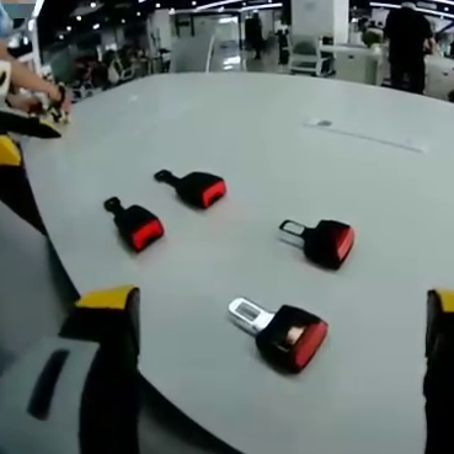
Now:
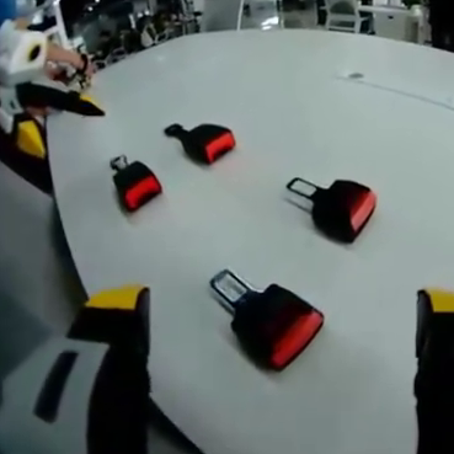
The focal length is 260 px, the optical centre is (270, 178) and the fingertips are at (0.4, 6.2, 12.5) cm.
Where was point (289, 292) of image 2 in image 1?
[299, 309]
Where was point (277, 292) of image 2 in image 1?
[289, 310]
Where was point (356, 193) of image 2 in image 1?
[339, 230]
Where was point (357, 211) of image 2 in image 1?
[341, 244]
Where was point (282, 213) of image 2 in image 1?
[276, 250]
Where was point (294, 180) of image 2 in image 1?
[285, 222]
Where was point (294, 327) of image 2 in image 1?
[308, 336]
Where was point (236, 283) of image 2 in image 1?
[251, 308]
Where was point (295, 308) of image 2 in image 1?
[306, 321]
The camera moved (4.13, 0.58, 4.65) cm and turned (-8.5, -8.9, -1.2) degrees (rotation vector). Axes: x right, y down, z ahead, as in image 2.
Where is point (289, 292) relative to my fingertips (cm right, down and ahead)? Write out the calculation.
Match in image 1: (299, 309)
Lens distortion: significant, but it mostly cancels in the depth
Without the rotation = (299, 309) rotated by (8.5, 8.9, 1.2) degrees = (336, 267)
Parallax in x = 336 - 289 = 47 px
Pixels from centre = 336 - 270 = 66 px
Depth = (focal length × move right - pixels from centre × move ahead) / parallax = (260 × 4.13 - 66 × 4.65) / 47 = (1073.8 - 306.9) / 47 = 766.9 / 47 = 16.3 cm
Right of the camera ≈ 1.3 cm
Down from the camera ≈ 7.6 cm
From the fingertips = (right, down, depth) - fingertips = (1.3, 7.6, 16.3) - (0.4, 6.2, 12.5) = (0.9, 1.4, 3.8) cm
Would the fingertips close on that exact spot? no
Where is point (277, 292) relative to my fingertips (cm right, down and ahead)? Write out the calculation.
Match in image 1: (289, 310)
Lens distortion: significant, but it mostly cancels in the depth
Without the rotation = (289, 310) rotated by (8.5, 8.9, 1.2) degrees = (326, 268)
Parallax in x = 326 - 277 = 49 px
Pixels from centre = 326 - 270 = 56 px
Depth = (focal length × move right - pixels from centre × move ahead) / parallax = (260 × 4.13 - 56 × 4.65) / 49 = (1073.8 - 260.4) / 49 = 813.4 / 49 = 16.6 cm
Right of the camera ≈ 0.5 cm
Down from the camera ≈ 7.7 cm
From the fingertips = (right, down, depth) - fingertips = (0.5, 7.7, 16.6) - (0.4, 6.2, 12.5) = (0.1, 1.5, 4.1) cm
Would the fingertips close on that exact spot? no
